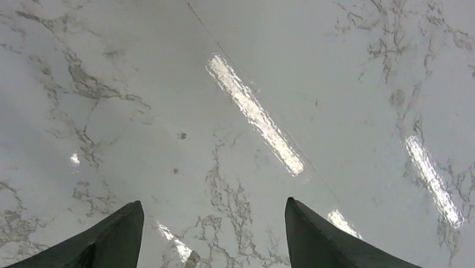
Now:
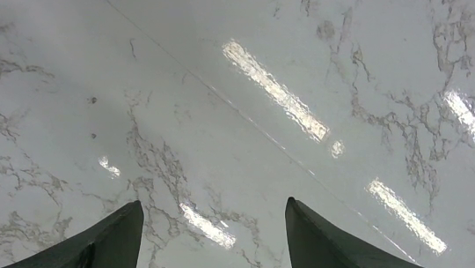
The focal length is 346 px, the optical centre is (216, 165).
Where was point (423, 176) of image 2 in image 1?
[449, 237]
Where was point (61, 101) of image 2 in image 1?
[151, 133]
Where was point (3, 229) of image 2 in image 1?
hidden
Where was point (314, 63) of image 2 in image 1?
[382, 126]
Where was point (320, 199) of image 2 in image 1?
hidden
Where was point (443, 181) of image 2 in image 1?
[464, 242]
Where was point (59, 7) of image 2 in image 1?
[171, 42]
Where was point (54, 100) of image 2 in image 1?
[146, 131]
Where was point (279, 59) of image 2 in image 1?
[354, 119]
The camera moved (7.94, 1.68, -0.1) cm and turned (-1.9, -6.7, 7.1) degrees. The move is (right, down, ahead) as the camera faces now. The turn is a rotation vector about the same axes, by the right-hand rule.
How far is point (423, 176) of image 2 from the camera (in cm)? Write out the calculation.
Match in image 1: (449, 237)
Lens distortion: small
With the camera's turn undone = (449, 237) rotated by (1.9, 6.7, -7.1) degrees = (519, 197)
Disparity in x = 519 - 423 = 96 px
Pixels from centre = 519 - 216 = 303 px
Depth = (focal length · move right - pixels from centre · move ahead) / disparity = (346 · 7.94 - 303 · (-0.1)) / 96 = (2747.24 - (-30.3)) / 96 = 2777.54 / 96 = 28.9 cm
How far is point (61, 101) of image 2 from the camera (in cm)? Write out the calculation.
Match in image 1: (151, 133)
Lens distortion: small
With the camera's turn undone = (151, 133) rotated by (1.9, 6.7, -7.1) degrees = (188, 128)
Disparity in x = 188 - 61 = 127 px
Pixels from centre = 188 - 216 = -28 px
Depth = (focal length · move right - pixels from centre · move ahead) / disparity = (346 · 7.94 - (-28) · (-0.1)) / 127 = (2747.24 - 2.8) / 127 = 2744.44 / 127 = 21.6 cm
